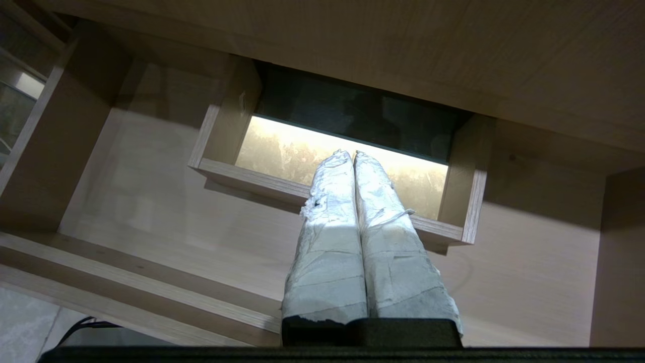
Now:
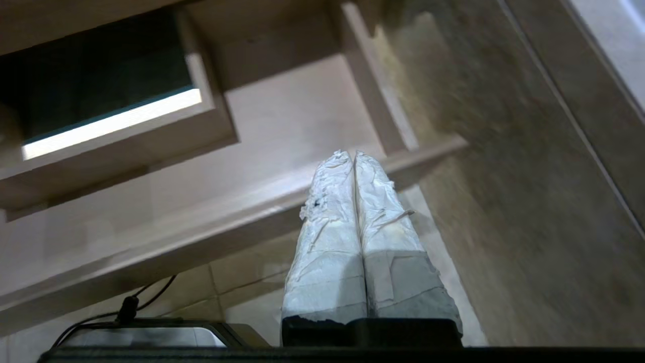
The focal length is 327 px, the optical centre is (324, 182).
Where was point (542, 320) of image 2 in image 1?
out of view
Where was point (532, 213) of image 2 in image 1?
out of view
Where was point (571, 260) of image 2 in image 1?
out of view
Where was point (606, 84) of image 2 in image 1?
out of view
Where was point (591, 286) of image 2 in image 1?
out of view
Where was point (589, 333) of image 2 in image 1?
out of view
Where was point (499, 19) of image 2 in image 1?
out of view
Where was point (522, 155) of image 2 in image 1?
out of view
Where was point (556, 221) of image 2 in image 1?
out of view
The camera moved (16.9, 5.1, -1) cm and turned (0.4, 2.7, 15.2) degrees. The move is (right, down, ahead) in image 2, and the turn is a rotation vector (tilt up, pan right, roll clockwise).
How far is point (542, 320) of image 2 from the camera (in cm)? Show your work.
Same point in image 1: out of view, so can't triangulate
Depth by eye ~ 50.2 cm
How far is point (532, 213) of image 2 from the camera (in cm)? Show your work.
Same point in image 1: out of view, so can't triangulate
Depth by eye ~ 43.9 cm
